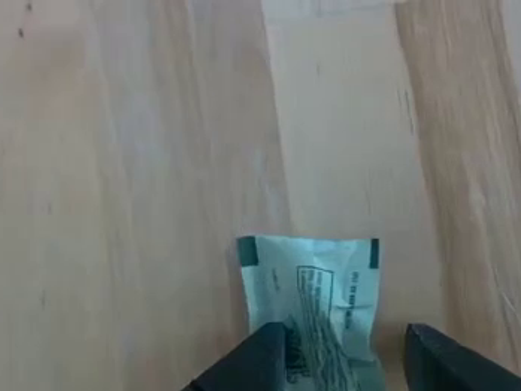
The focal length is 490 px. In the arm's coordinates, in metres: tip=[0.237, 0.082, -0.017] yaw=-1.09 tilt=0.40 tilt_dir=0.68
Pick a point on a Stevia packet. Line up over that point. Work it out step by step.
Stevia packet: pixel (321, 351)
Spot straight below the gripper: (357, 347)
Gap right in the picture ≈ -0.008 m
Gap up in the picture ≈ 0.001 m
Picture right, in the arm's axes = (cos(yaw), sin(yaw)) = (cos(-1.09), sin(-1.09)) = (0.462, -0.887)
Picture up, in the arm's axes = (-sin(yaw), cos(yaw)) = (0.887, 0.462)
Move = gap right × picture right + gap up × picture up = -0.008 × (0.462, -0.887) + 0.001 × (0.887, 0.462) = (-0.003, 0.008) m
Goal = tip + move = (0.237, 0.082) + (-0.003, 0.008) = (0.234, 0.090) m
Distance to move = √((-0.003)² + 0.008²) = 0.009 m
Lined up to begin with (within 0.02 m)? 0.009 < 0.02, so yes
